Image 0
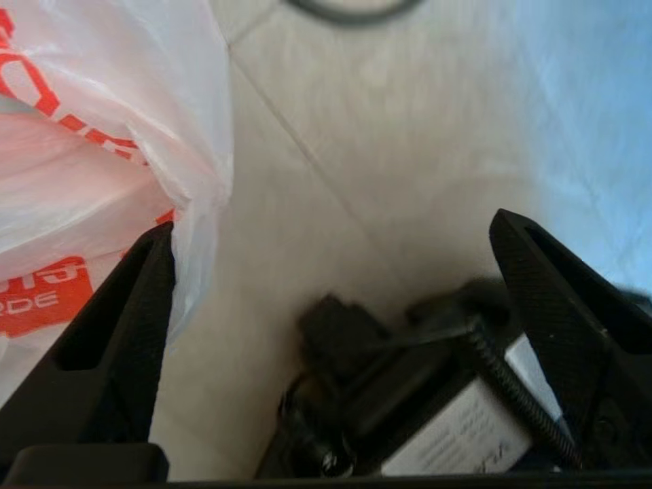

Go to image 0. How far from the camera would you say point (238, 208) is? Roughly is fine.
around 48 centimetres

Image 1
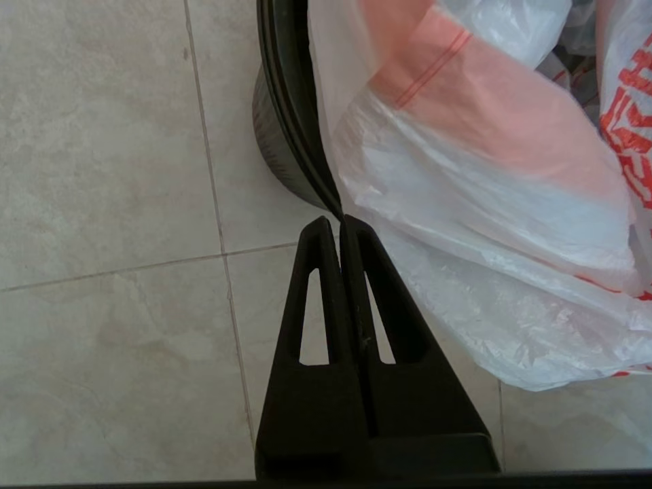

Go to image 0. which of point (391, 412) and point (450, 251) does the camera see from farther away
point (450, 251)

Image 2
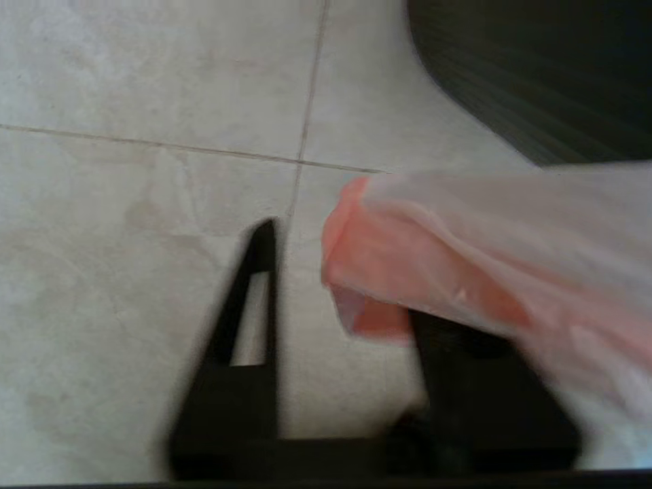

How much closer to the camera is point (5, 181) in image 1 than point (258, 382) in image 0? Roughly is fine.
14 centimetres

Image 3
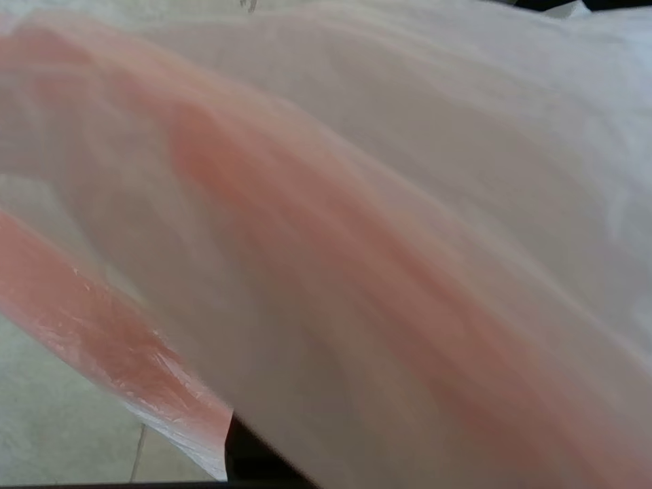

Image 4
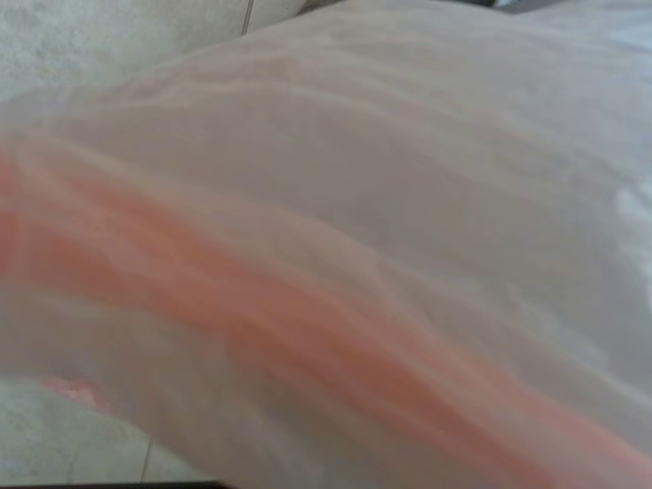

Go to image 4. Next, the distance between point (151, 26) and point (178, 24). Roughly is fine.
around 2 centimetres

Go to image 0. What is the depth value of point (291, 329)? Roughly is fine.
around 53 centimetres

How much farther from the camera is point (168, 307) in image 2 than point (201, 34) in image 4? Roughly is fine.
10 centimetres

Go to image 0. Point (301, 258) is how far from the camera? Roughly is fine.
around 52 centimetres

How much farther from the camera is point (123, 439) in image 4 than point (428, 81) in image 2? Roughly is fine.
8 centimetres

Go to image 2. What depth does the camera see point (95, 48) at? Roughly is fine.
around 29 centimetres

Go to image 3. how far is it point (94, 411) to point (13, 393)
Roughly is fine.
around 7 centimetres

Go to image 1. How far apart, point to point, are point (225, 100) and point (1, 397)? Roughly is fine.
around 36 centimetres

